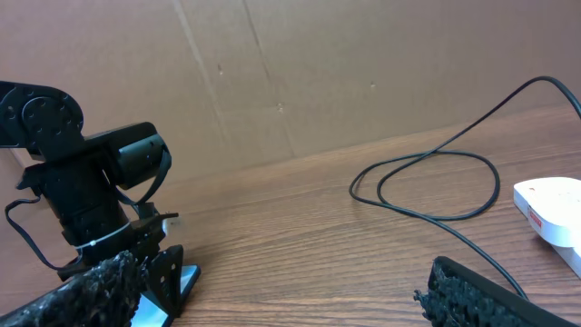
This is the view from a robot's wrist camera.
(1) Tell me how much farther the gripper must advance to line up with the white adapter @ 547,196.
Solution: about 0.18 meters
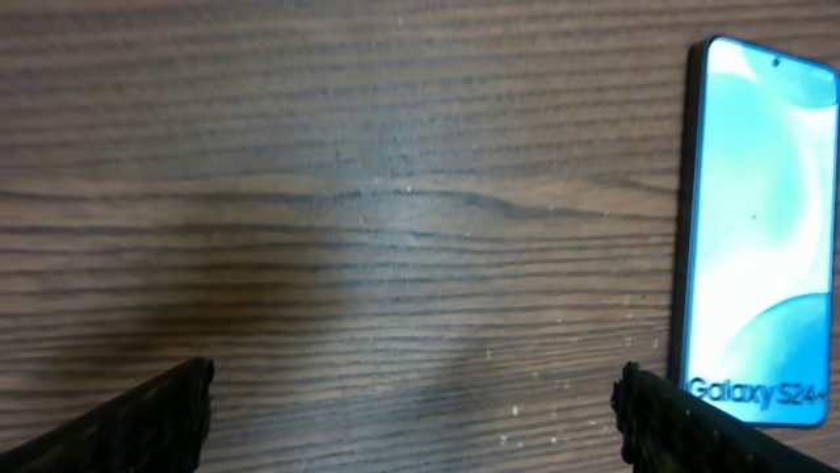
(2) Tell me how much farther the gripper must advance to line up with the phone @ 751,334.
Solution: about 0.07 meters
